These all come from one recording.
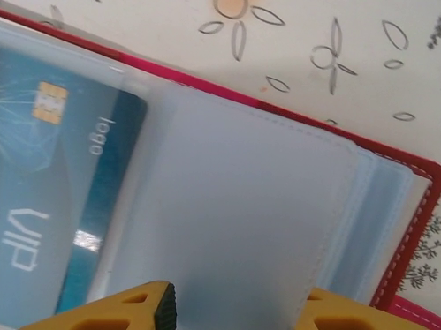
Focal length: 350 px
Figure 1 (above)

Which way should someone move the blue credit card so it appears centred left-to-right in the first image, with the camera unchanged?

right

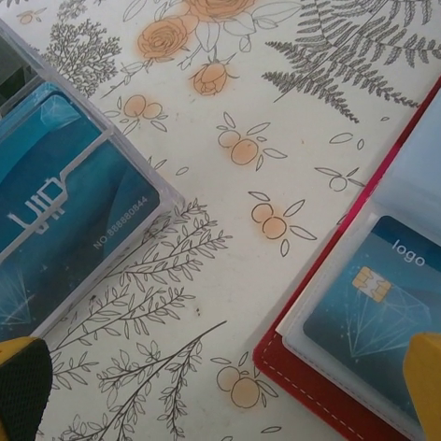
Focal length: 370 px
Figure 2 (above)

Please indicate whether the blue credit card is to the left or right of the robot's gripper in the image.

right

